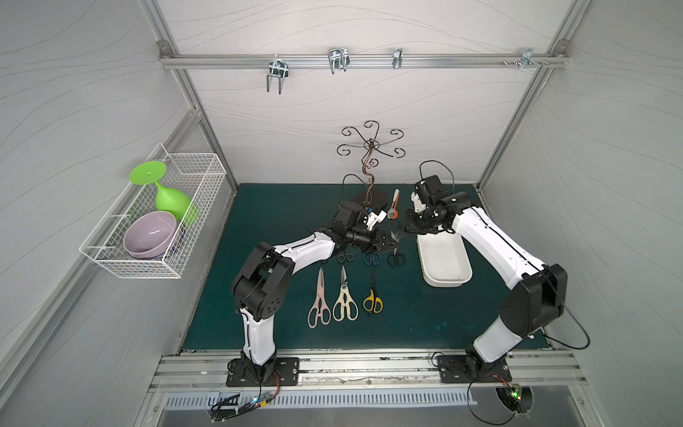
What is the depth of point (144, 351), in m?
0.716
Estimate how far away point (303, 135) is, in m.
1.064
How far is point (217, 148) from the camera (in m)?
1.070
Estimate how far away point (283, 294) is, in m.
0.522
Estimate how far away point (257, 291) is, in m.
0.501
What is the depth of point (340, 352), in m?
0.807
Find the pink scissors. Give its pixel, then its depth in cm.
(322, 310), 86.4 cm
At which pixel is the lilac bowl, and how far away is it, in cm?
(155, 231), 64.6 cm
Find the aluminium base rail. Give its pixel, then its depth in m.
(340, 370), 0.766 m
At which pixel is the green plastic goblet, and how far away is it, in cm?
(186, 211), 62.7 cm
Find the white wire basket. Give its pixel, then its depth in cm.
(155, 225), 62.9 cm
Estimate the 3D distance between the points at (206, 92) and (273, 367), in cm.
91.0
